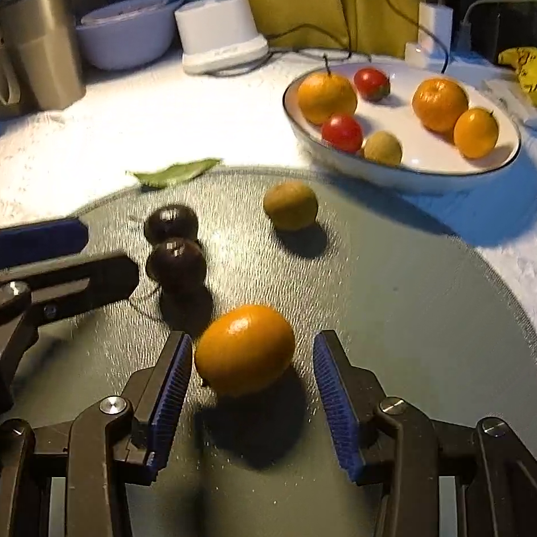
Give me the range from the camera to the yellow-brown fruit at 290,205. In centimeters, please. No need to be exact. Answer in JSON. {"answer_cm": 17}
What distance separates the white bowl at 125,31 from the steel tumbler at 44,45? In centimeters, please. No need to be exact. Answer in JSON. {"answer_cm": 10}
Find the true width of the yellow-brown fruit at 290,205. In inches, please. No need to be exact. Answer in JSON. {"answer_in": 1}
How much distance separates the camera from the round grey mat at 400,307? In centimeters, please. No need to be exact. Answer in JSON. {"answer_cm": 15}
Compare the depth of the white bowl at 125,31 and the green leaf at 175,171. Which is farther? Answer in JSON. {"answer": "white bowl"}
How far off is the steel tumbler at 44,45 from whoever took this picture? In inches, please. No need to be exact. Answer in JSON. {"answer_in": 11}
